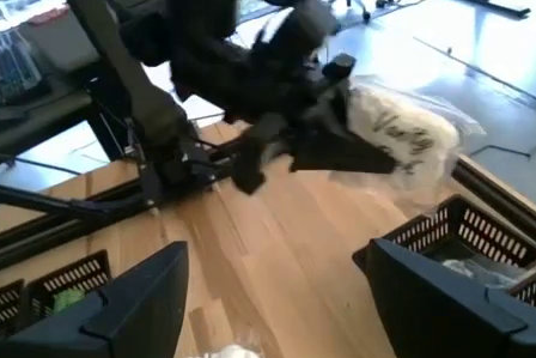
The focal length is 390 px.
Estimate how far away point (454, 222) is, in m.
0.462
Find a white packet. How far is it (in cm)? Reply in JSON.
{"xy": [409, 122], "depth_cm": 27.8}
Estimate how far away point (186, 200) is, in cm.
64.1
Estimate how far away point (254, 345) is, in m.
0.429
